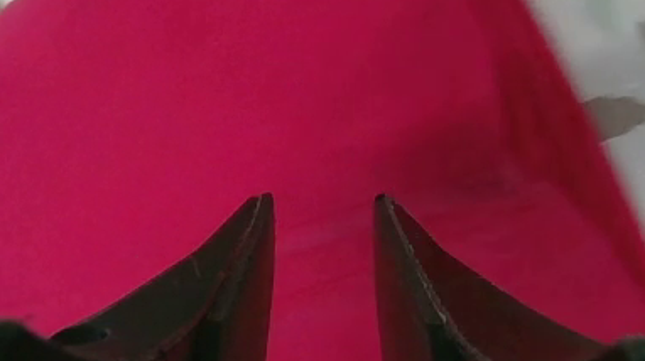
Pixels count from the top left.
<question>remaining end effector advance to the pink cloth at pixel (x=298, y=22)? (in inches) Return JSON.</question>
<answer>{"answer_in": 2.1}</answer>
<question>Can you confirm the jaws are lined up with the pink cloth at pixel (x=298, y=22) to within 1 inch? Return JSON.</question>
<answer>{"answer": true}</answer>
